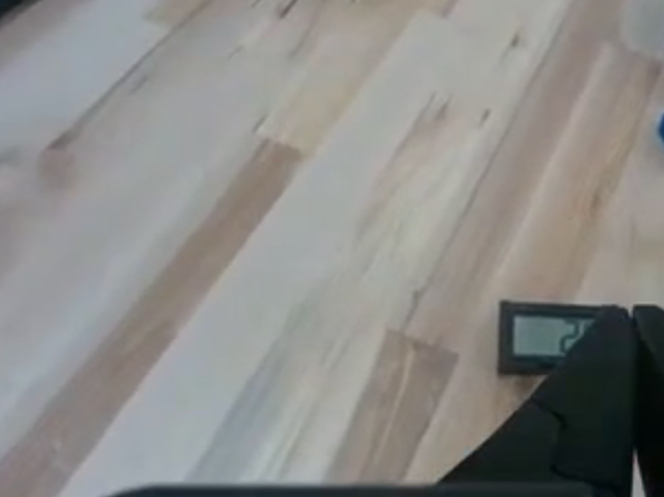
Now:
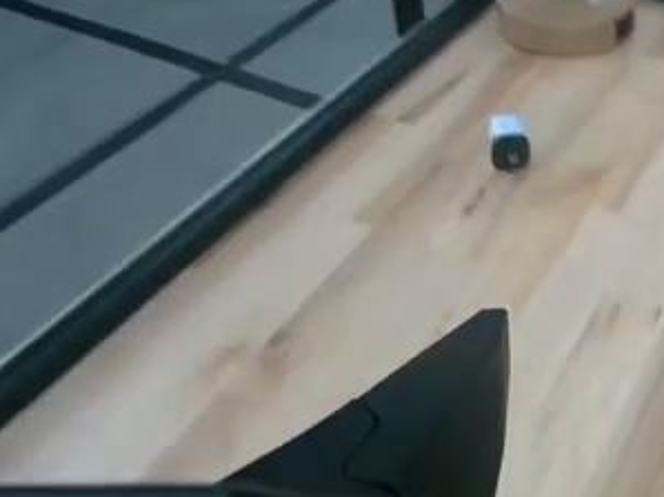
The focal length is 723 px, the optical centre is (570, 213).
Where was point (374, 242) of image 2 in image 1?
[172, 43]
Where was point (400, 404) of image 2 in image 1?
on the gripper
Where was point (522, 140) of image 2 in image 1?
out of view
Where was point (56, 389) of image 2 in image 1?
out of view
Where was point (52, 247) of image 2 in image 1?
out of view
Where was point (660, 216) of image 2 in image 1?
[491, 22]
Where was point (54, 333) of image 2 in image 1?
out of view
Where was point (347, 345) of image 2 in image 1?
[145, 149]
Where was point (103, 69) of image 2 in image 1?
out of view
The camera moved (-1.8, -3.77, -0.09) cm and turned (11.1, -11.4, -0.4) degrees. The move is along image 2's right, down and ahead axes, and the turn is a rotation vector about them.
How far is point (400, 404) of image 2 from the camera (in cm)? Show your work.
Match in image 1: it moves with the camera, so can't triangulate
Estimated depth: about 7.2 cm
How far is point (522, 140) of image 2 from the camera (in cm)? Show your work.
Match in image 1: out of view, so can't triangulate
Estimated depth: about 56.5 cm
